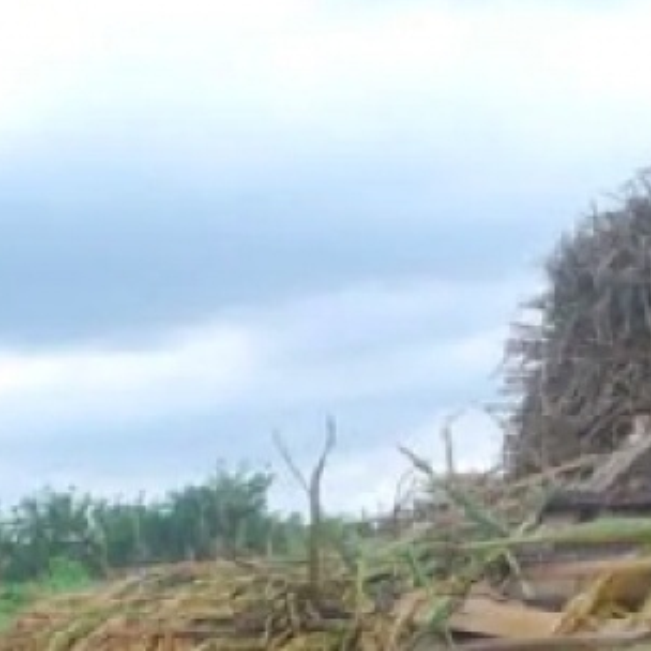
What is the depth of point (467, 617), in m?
2.320
